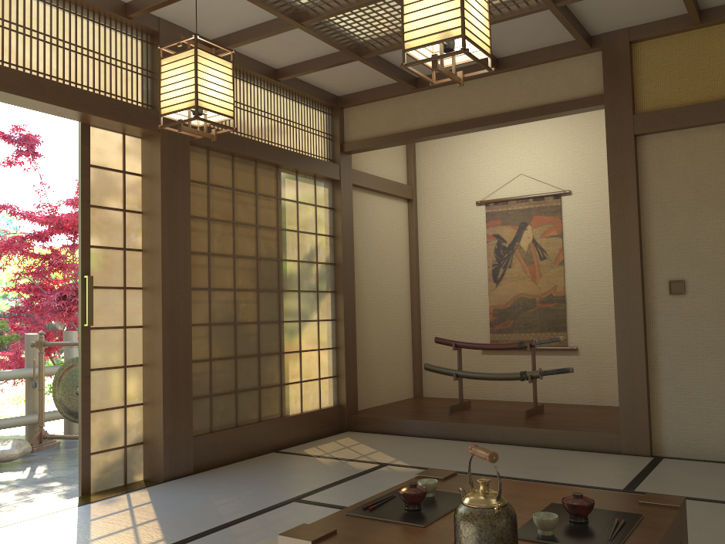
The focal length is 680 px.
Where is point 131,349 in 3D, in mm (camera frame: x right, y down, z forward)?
(-1484, 495, 4394)

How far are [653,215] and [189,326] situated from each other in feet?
10.8

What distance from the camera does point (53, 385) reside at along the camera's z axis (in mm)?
6114

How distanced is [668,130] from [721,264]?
98cm

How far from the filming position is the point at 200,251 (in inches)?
189

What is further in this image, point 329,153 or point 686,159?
point 329,153

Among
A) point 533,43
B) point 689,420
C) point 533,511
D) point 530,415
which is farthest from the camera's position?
point 530,415

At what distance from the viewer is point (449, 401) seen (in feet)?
22.2

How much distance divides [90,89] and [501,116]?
9.85ft

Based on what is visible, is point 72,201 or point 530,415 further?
point 72,201

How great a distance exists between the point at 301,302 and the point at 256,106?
162 centimetres

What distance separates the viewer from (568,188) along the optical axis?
21.2ft

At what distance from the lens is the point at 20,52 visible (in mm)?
3757

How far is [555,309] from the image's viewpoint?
21.2 ft

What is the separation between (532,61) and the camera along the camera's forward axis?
5.22 metres

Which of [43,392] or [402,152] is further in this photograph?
[402,152]

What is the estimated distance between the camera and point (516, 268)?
6.69 m

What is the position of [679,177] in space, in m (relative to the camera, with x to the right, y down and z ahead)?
(2.17, -0.65, 4.69)

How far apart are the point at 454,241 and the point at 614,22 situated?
284 cm

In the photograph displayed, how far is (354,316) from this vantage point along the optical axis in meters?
6.21

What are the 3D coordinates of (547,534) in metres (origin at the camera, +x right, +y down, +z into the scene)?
(0.54, 0.77, 2.02)

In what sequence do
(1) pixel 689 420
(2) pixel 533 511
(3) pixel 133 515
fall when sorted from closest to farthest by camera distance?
(2) pixel 533 511 < (3) pixel 133 515 < (1) pixel 689 420

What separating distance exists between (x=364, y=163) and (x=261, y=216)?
1633 mm
